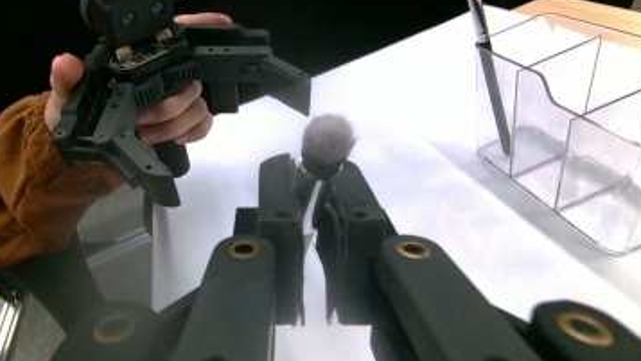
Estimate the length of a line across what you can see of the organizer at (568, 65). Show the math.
Real size ~ 13.6 cm
Opposite edges: (564, 17), (564, 218)
Size in pixels = 218 - 17 = 201 px
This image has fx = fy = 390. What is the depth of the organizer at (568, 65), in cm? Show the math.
Distance from the camera = focal length * real size / size in pixels = 390 * 13.6 / 201 = 26.4 cm
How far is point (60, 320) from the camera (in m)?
0.503
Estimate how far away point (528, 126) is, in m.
0.254
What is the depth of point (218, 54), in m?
0.238
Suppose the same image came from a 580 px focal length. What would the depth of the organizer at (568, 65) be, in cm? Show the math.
Distance from the camera = focal length * real size / size in pixels = 580 * 13.6 / 201 = 39.2 cm
